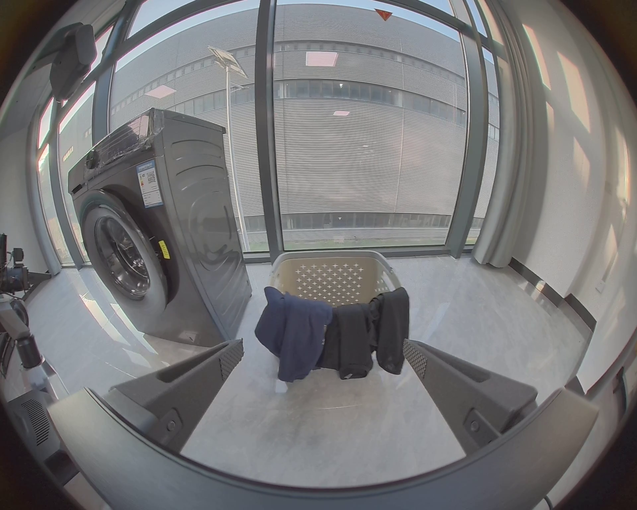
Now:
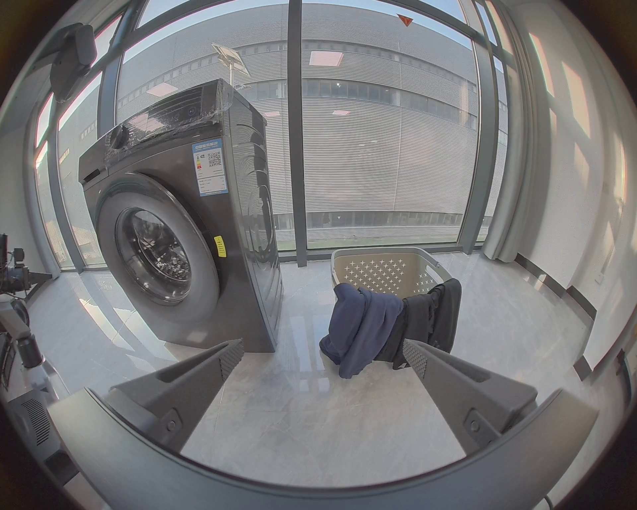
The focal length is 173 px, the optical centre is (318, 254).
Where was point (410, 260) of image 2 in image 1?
[367, 264]
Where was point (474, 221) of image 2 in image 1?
[463, 223]
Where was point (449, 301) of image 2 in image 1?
[390, 313]
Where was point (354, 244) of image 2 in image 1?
[331, 246]
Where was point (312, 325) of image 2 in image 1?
hidden
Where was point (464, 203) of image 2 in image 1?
[452, 204]
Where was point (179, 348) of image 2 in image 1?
[153, 339]
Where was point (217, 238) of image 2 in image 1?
[161, 242]
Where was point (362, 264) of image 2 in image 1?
[314, 267]
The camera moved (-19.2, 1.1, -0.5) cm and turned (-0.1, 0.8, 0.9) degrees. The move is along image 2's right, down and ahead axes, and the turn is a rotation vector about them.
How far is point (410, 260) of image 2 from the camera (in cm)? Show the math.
Match in image 1: (367, 264)
Lens distortion: too large to triangulate
Depth: about 64.4 cm
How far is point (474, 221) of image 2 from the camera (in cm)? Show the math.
Match in image 1: (463, 223)
Lens distortion: too large to triangulate
Depth: about 114.8 cm
